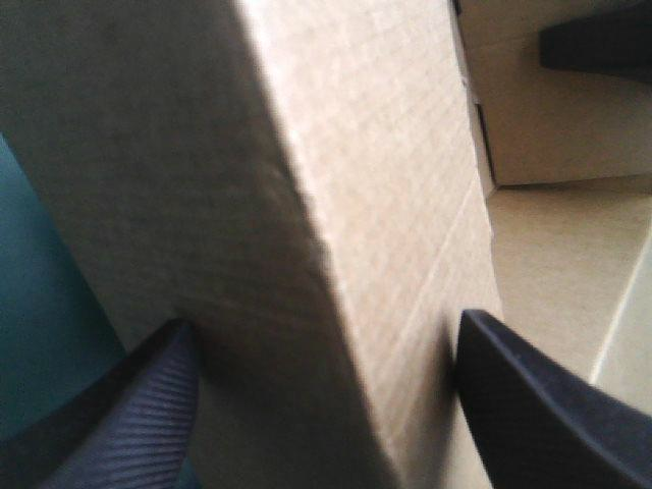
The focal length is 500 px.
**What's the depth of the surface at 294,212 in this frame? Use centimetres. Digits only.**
8.0

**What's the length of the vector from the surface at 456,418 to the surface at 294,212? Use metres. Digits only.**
0.079

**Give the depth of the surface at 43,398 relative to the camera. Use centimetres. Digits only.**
22.7

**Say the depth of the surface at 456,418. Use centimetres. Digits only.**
12.7

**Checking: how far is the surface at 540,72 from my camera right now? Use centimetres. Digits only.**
31.6

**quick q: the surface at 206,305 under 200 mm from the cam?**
yes

